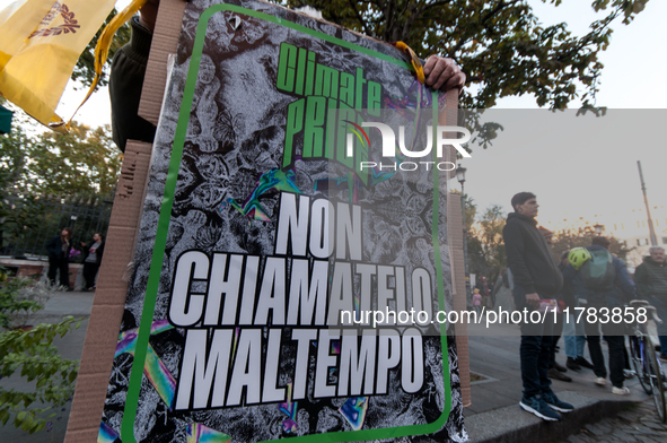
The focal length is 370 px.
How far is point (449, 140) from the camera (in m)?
1.465
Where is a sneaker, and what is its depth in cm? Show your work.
Position in the image: (540, 408)
Opposite edges: (521, 399), (560, 418)
Span in the image = sqrt((560 - 521)**2 + (418 - 399)**2) = 43 px
Actual span ~ 30.4 cm
Depth = focal length * actual span / span in the image = 370 * 30.4 / 43 = 261.6 cm
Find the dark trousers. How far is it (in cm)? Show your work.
Position in the image: (534, 350)
Opposite edges: (523, 288), (538, 393)
Span in the image = sqrt((538 - 523)**2 + (393 - 288)**2) = 106 px
Actual span ~ 76.1 cm
Depth = focal length * actual span / span in the image = 370 * 76.1 / 106 = 265.6 cm
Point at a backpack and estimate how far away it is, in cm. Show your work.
Position in the image: (598, 271)
Opposite edges: (595, 289), (602, 250)
Span in the image = sqrt((602 - 595)**2 + (289 - 250)**2) = 40 px
Actual span ~ 36.8 cm
Depth = focal length * actual span / span in the image = 370 * 36.8 / 40 = 340.4 cm
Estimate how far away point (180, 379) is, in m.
1.021
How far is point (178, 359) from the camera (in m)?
1.027
